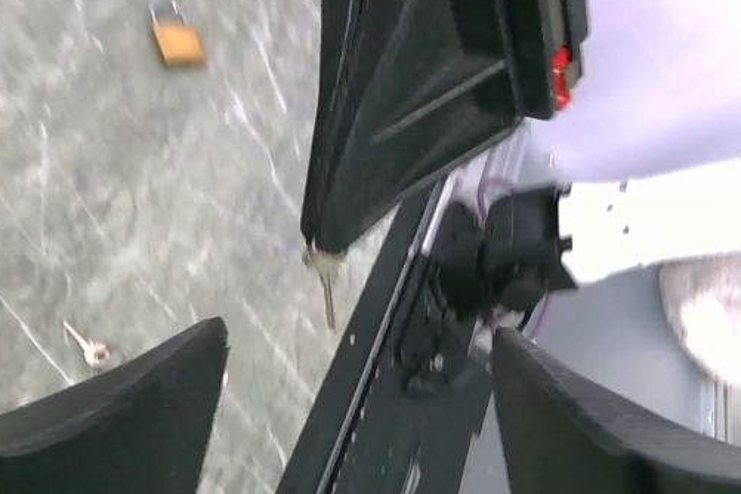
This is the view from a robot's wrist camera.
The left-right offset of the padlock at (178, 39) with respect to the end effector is 16.1 cm to the left.
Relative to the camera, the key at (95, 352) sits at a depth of 36.1 cm.
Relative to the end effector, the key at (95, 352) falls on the left.
